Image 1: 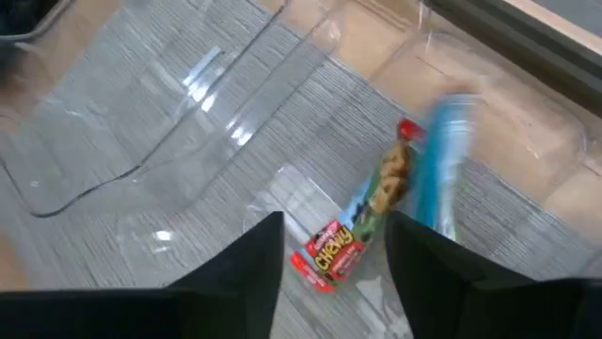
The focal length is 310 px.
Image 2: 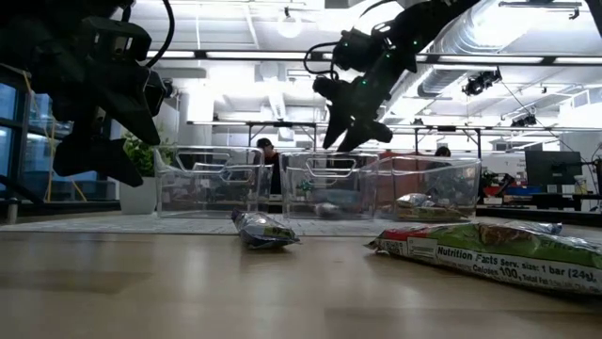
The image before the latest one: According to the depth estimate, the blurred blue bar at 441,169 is 20.9 cm from the camera.
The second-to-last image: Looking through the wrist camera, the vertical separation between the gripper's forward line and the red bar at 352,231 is 5.7 cm down.
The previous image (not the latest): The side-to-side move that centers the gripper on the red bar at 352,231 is 2.3 cm to the right.
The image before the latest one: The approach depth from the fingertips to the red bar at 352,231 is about 8.6 cm.
